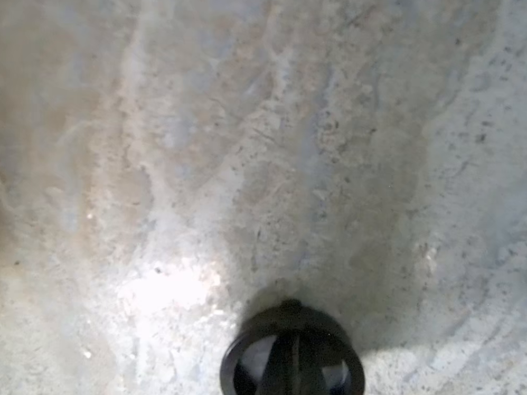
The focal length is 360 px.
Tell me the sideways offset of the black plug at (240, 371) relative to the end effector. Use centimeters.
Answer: 1.3 centimeters to the left.
